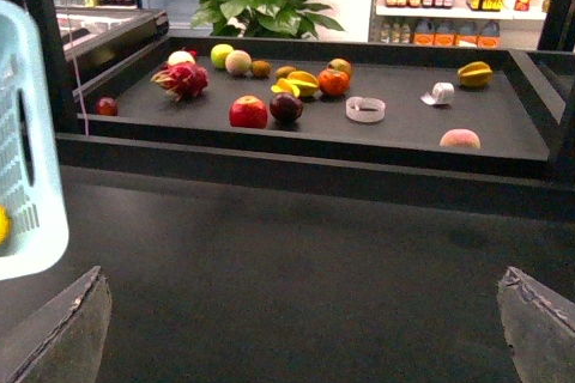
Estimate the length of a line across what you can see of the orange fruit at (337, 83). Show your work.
Actual size ≈ 8.3 cm
Edges: (319, 83), (349, 83)
Size in pixels = 349 - 319 = 30 px
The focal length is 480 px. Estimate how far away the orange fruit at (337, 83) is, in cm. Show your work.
Depth = focal length · actual size / size in pixels = 480 · 8.3 / 30 = 132.8 cm
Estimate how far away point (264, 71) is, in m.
1.48
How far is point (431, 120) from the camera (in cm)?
120.0
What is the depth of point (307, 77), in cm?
134.7
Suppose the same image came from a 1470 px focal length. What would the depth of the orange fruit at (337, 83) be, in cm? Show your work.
Depth = focal length · actual size / size in pixels = 1470 · 8.3 / 30 = 406.7 cm
